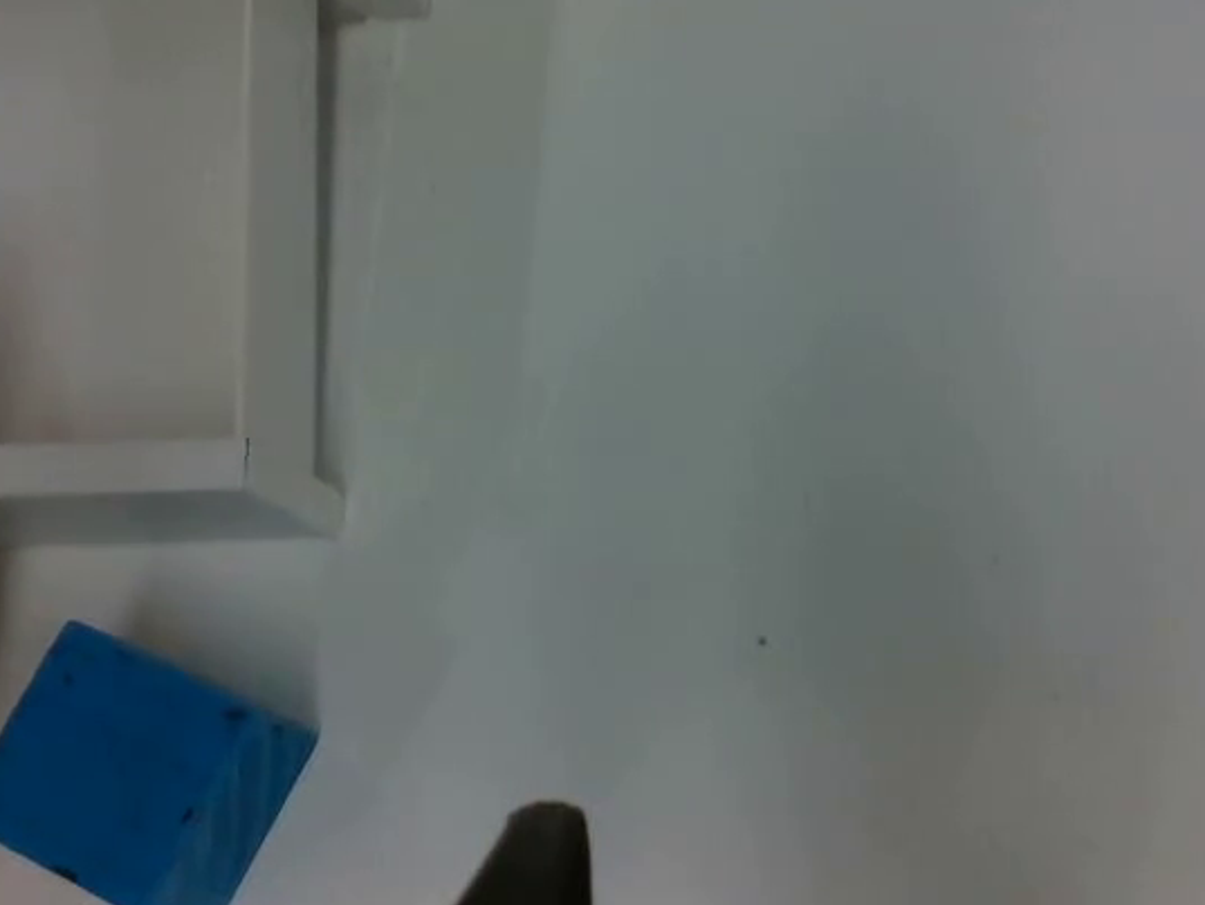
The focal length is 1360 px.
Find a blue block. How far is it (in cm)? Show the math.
Location: (135, 778)
Edges: (14, 711), (261, 844)
Size in pixels = √((261 − 14)² + (844 − 711)²) = 281 px
Actual size ≈ 6.6 cm
Distance = focal length × actual size ÷ size in pixels = 1360 × 6.6 ÷ 281 = 31.9 cm
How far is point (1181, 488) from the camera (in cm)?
35.4
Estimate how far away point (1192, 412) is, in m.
0.359
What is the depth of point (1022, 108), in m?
0.385
